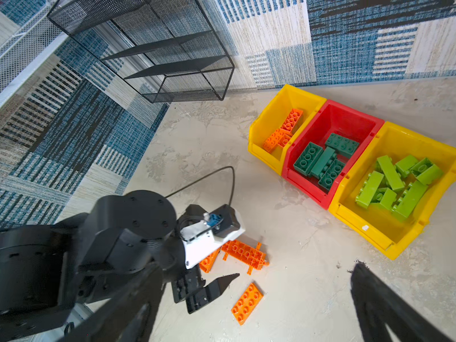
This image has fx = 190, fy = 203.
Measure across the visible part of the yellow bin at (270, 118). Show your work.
Actual span ≈ 18.1 cm
Opposite edges: (260, 159), (302, 90)
Span in pixels = sqrt((302 - 260)^2 + (159 - 90)^2) = 81 px
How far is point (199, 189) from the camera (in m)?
0.551
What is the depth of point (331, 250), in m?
0.364
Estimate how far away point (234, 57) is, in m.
0.586
